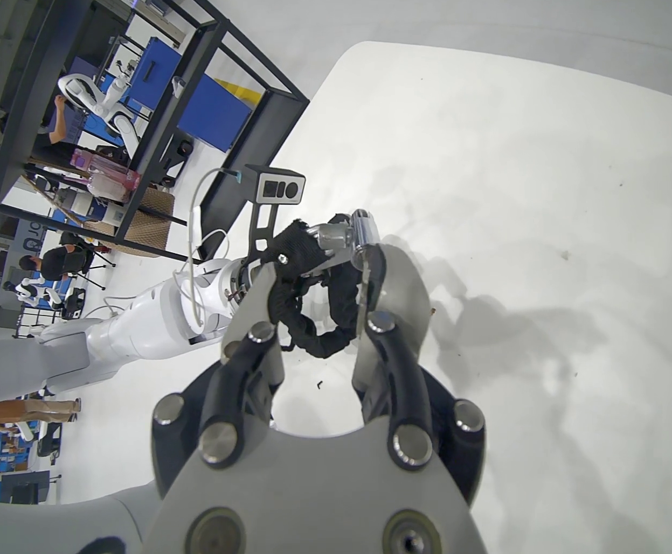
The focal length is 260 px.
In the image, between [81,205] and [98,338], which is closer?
[98,338]

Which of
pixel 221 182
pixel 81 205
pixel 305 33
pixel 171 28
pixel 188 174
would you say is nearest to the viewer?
pixel 81 205

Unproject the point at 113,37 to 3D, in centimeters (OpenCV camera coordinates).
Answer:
(-344.3, -371.1, 327.5)

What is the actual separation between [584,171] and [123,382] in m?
3.495

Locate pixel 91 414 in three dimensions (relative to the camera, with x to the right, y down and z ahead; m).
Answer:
(-2.961, 1.674, 2.837)

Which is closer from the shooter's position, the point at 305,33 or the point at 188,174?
the point at 305,33

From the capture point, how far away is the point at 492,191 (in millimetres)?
288

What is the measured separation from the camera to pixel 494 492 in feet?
0.756

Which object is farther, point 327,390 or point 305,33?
point 305,33

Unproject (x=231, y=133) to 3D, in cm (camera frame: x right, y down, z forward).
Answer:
(-89.3, -121.0, 205.0)

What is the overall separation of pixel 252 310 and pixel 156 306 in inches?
10.30

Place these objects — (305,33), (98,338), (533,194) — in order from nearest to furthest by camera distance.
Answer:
1. (533,194)
2. (98,338)
3. (305,33)

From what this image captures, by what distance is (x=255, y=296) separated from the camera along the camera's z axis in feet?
0.363

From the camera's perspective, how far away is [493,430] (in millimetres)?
243

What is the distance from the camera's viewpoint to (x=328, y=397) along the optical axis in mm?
352

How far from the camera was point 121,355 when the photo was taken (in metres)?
0.338

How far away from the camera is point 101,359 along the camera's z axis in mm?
345

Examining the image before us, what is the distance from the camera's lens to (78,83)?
1.854 m

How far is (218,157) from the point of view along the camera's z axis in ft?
7.895

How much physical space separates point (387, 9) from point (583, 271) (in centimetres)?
221.8

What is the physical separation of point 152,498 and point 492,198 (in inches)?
23.25

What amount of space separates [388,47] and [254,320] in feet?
1.840

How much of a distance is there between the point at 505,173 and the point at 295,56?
257.7cm
